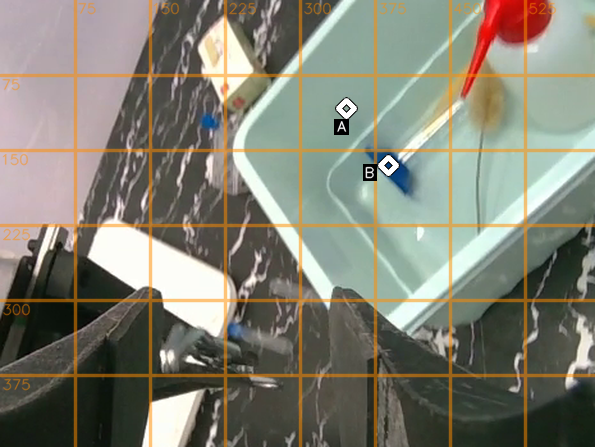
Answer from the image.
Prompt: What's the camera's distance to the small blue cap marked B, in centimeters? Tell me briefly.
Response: I'd estimate 46.3 centimetres.

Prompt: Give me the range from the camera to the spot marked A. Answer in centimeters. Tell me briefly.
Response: I'd estimate 46.0 centimetres.

